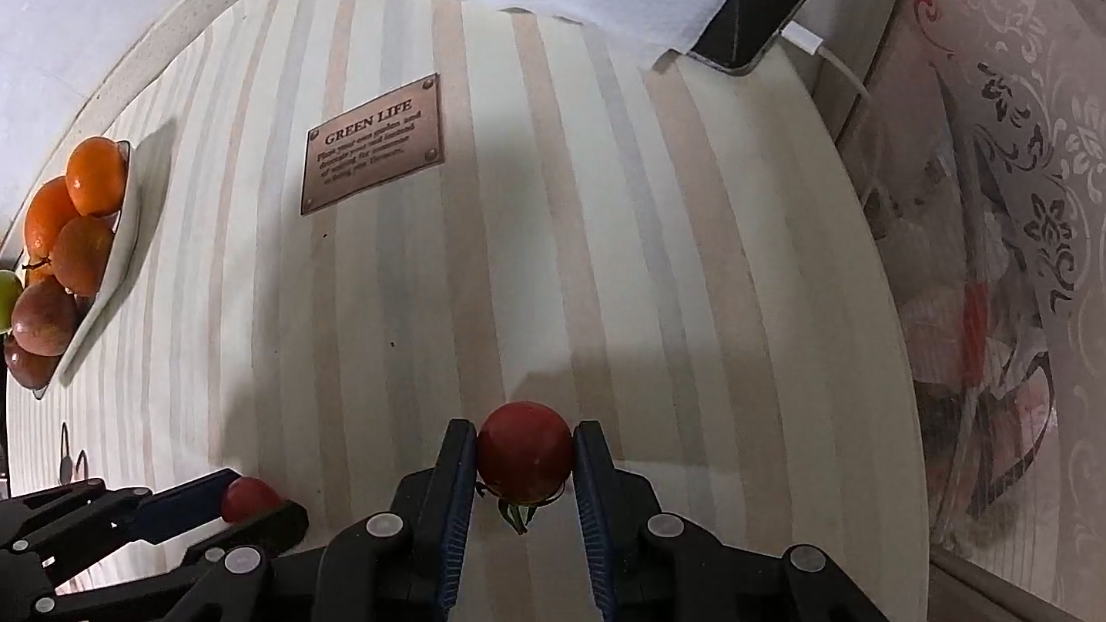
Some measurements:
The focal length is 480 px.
The stemmed cherry tomato — how wide is it in reality? Roughly is fine.
3 centimeters
